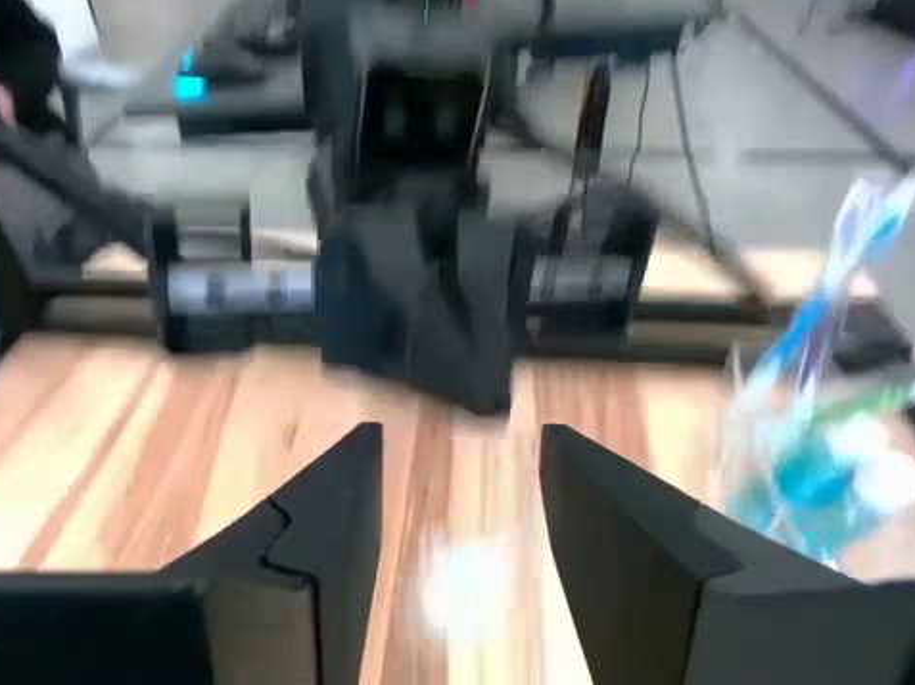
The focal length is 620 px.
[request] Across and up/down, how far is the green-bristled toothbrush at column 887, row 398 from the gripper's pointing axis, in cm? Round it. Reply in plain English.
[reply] It's 26 centimeters to the right and 9 centimeters down in the gripper's frame.
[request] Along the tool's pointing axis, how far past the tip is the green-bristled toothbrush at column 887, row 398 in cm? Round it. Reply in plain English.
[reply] Around 22 centimeters to go.
